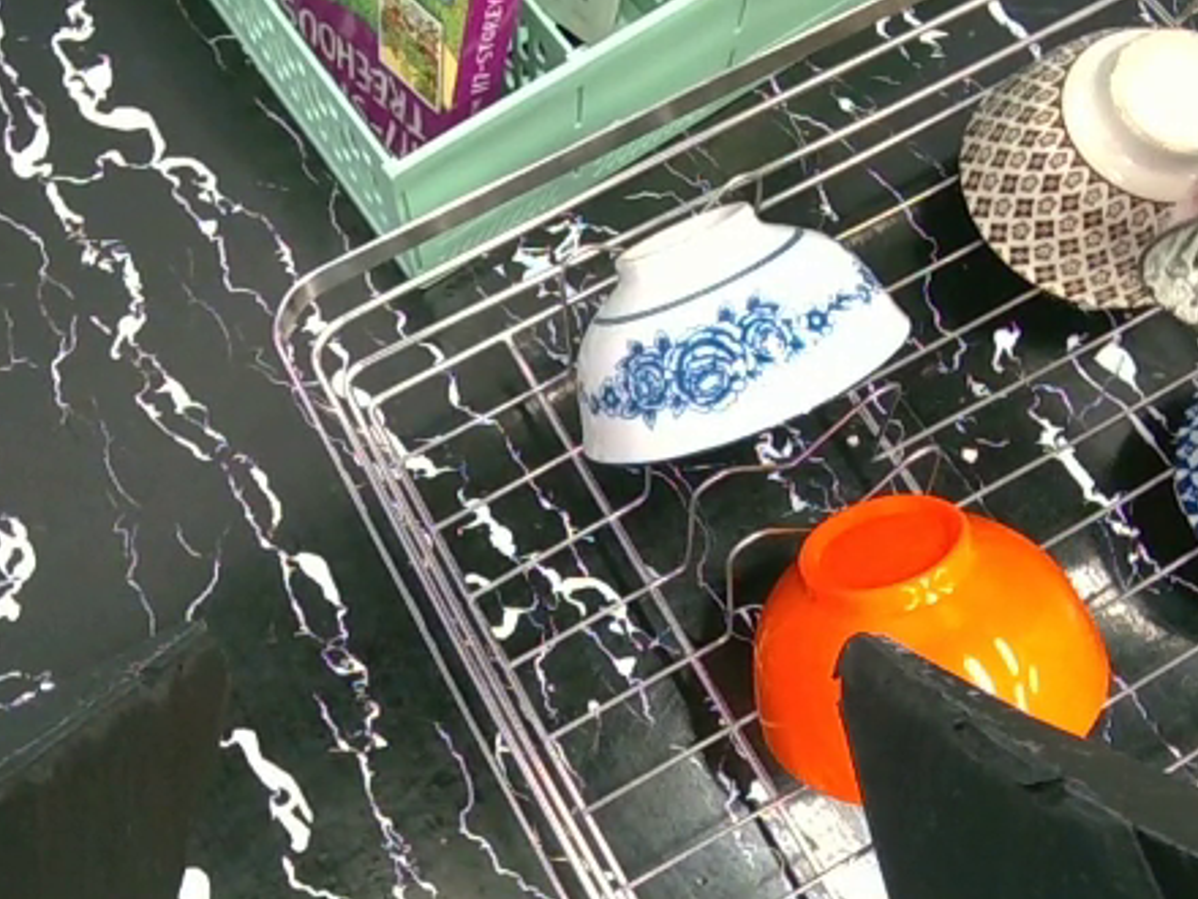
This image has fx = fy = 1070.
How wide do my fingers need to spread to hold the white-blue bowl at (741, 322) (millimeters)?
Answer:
98 millimetres
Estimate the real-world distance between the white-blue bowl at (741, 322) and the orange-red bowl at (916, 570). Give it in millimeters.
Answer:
89 millimetres
